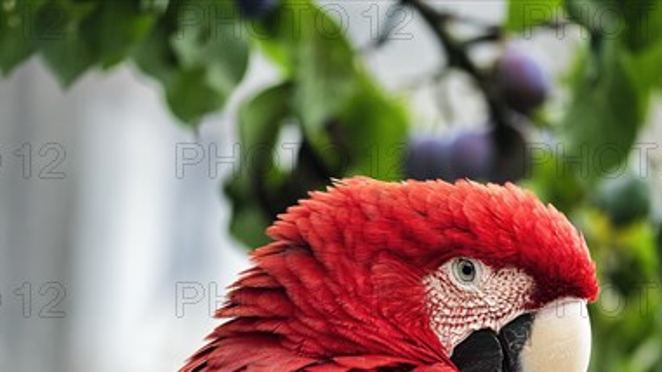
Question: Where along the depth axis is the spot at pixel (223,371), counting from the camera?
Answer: about 1.17 m

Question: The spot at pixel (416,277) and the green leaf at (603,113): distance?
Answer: about 0.17 m

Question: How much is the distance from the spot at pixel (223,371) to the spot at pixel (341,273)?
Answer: about 0.08 m

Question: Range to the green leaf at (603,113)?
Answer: about 1.28 m

